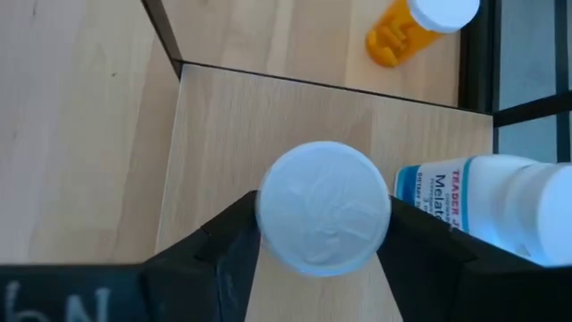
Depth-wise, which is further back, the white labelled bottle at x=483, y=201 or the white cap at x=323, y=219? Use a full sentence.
For the white labelled bottle at x=483, y=201 versus the white cap at x=323, y=219, the deeper object is the white labelled bottle.

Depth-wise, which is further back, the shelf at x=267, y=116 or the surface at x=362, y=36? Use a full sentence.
For the shelf at x=267, y=116 versus the surface at x=362, y=36, the deeper object is the surface at x=362, y=36.

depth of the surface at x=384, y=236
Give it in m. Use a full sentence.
In this image, the depth of the surface at x=384, y=236 is roughly 0.086 metres.

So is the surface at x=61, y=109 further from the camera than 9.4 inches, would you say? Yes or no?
No.

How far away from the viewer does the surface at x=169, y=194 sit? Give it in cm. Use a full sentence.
Seen from the camera, the surface at x=169, y=194 lies at a depth of 14.1 centimetres.

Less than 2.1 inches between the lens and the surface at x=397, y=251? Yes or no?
No.

